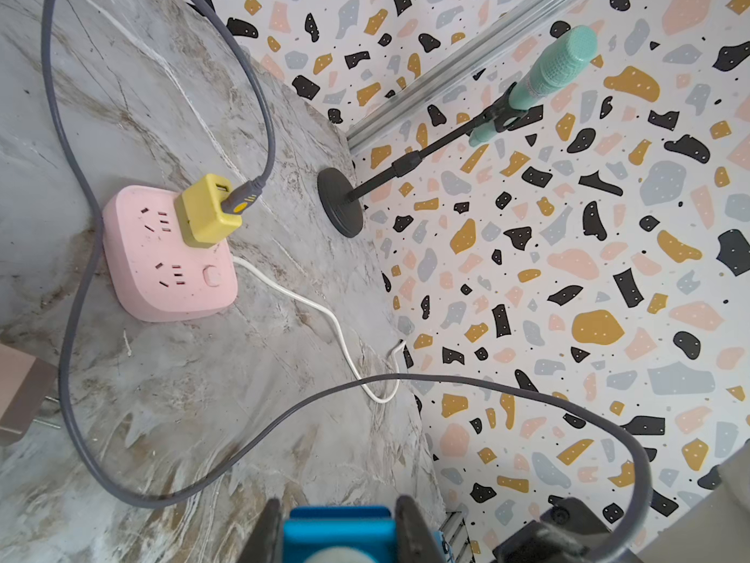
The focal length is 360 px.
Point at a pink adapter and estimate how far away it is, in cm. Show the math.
Pixel: (174, 281)
Edge pixels: (151, 187), (184, 319)
Span in the image = sqrt((184 - 151)^2 + (319 - 187)^2) = 136 px
Real span ≈ 10.0 cm
Distance from the camera = focal length * real span / span in the image = 360 * 10.0 / 136 = 26.5 cm
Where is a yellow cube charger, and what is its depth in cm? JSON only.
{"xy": [206, 225], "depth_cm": 27.8}
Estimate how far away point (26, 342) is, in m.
0.216
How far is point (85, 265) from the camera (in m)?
0.257
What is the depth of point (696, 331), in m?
0.500
